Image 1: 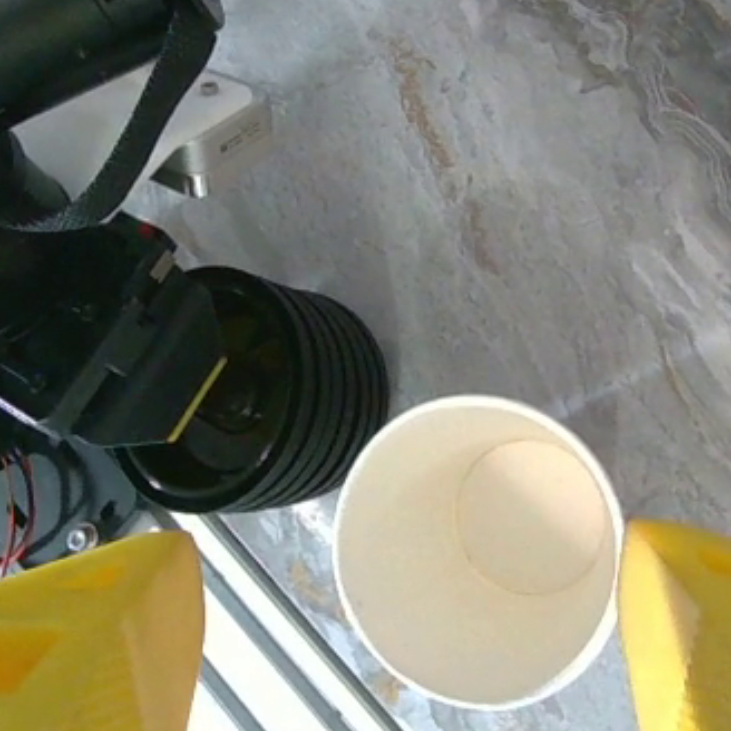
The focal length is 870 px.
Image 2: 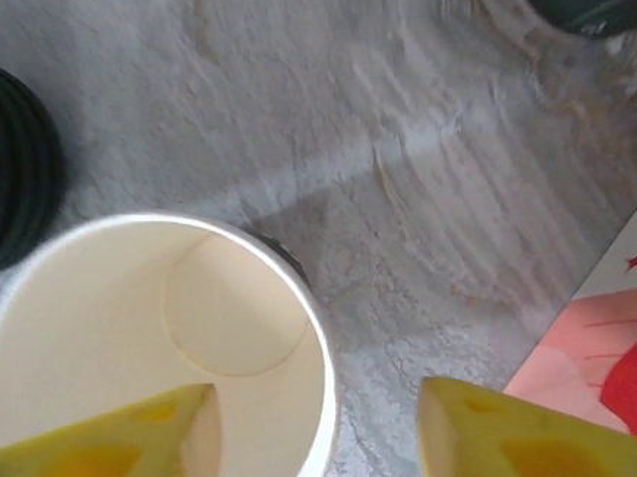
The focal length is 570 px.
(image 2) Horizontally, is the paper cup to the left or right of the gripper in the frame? left
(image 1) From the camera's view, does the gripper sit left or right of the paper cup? left
